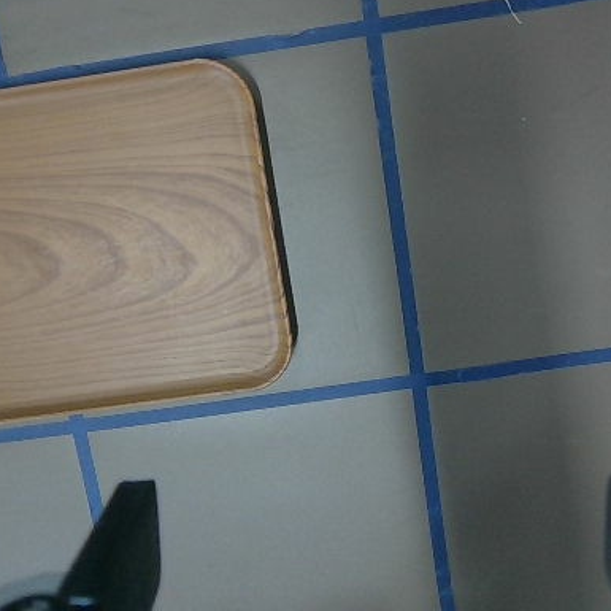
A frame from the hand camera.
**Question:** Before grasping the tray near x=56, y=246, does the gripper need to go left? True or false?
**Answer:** true

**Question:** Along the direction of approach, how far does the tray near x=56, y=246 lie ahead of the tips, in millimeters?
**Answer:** 337

